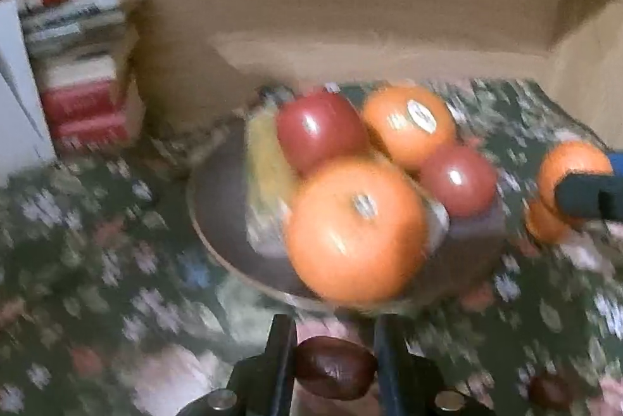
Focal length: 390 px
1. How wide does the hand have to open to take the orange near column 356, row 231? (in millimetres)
Roughly 59 millimetres.
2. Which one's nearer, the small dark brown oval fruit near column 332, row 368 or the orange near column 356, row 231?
The small dark brown oval fruit.
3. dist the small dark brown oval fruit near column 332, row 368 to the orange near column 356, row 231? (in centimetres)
Roughly 5.8 centimetres.
